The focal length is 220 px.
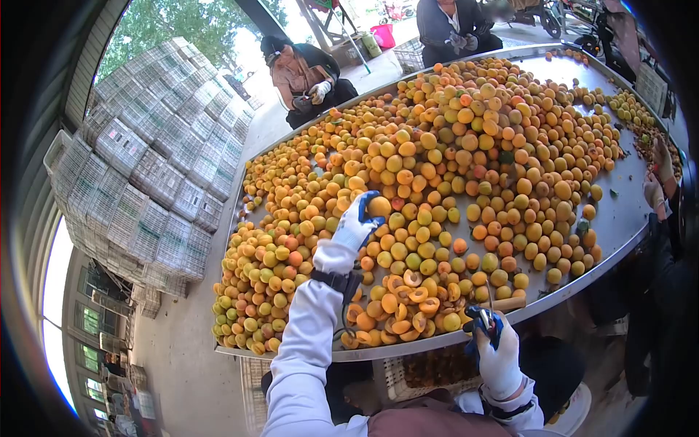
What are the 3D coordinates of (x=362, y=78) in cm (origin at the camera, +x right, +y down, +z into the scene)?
(3.9, -146.8, 202.1)

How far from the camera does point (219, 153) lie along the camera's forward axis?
80.19 inches

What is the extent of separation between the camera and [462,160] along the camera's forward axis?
1.760 ft

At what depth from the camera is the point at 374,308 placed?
1.617 ft

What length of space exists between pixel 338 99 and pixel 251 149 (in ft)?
5.319

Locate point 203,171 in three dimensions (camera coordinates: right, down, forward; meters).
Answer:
(-1.499, -0.452, 1.753)

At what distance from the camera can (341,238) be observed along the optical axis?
16.55 inches

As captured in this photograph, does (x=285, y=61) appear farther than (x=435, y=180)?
Yes

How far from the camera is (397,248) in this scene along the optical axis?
548 millimetres

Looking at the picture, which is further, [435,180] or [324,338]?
[435,180]

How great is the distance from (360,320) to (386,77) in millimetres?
2024

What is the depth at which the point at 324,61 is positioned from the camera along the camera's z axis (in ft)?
3.458

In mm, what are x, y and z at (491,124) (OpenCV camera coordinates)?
(347, -246, 471)

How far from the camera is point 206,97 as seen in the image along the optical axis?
6.608 ft

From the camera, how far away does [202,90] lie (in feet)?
6.419

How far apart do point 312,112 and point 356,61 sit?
1.609m

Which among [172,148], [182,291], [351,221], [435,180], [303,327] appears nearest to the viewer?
[303,327]

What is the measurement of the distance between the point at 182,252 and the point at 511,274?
217.6 cm

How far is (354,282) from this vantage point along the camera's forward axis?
0.427 meters

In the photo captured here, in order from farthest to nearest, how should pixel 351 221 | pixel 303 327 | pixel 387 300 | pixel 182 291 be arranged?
pixel 182 291 > pixel 387 300 > pixel 351 221 > pixel 303 327

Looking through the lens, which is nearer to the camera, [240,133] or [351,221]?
[351,221]

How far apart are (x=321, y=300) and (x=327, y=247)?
0.325 ft

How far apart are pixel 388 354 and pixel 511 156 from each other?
1.866 ft
